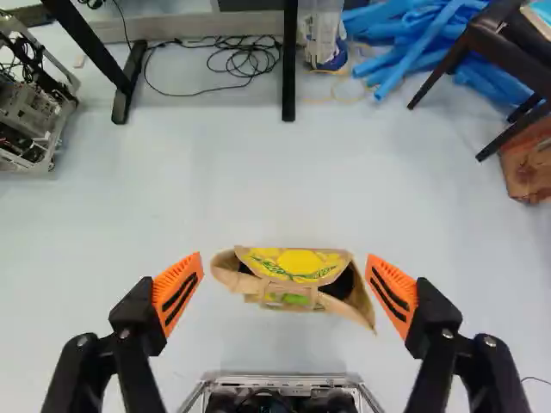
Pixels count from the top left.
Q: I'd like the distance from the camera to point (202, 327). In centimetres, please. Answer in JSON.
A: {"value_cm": 80.8}
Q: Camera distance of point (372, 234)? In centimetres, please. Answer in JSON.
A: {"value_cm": 90.4}
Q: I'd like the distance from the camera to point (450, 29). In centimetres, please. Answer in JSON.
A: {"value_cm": 99.6}
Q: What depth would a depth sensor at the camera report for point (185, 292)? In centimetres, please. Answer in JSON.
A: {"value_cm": 15.1}
